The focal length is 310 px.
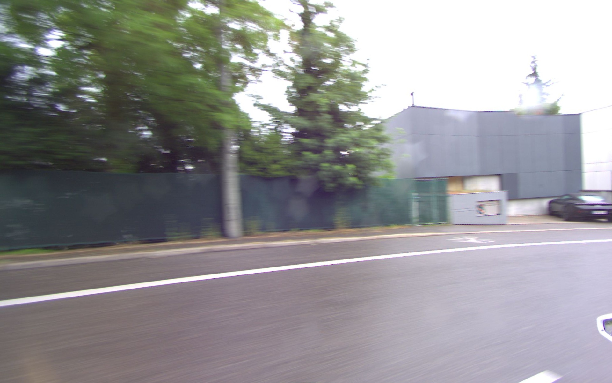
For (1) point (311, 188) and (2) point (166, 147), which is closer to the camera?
(1) point (311, 188)

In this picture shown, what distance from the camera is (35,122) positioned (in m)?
6.93

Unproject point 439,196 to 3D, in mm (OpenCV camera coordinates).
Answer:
(5328, 107, 12756)

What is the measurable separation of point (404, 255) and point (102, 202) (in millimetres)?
7360

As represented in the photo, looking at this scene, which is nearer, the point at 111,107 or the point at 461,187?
the point at 111,107

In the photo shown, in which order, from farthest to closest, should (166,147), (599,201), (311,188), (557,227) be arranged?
1. (599,201)
2. (557,227)
3. (166,147)
4. (311,188)

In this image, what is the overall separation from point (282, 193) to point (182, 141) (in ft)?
19.9

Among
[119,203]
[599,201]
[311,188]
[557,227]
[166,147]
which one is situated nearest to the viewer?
[119,203]

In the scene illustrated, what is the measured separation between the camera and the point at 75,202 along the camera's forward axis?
293 inches

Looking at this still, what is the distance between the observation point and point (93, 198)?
764 cm

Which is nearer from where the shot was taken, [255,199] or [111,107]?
[111,107]

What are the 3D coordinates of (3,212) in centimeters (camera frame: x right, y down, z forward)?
(-659, 39, 678)

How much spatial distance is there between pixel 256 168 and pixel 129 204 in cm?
356

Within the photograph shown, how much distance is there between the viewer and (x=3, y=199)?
266 inches

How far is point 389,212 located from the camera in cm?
1189

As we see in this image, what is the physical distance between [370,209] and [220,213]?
213 inches

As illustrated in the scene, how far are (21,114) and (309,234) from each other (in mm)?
7317

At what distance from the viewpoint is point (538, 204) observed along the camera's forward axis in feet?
62.0

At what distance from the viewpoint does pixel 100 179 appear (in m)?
7.75

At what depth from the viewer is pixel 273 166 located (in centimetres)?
974

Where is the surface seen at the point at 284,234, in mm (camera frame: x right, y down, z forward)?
(-707, 1152, 9209)

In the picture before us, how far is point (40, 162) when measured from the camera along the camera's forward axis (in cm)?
759

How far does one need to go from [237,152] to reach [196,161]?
3.45 m
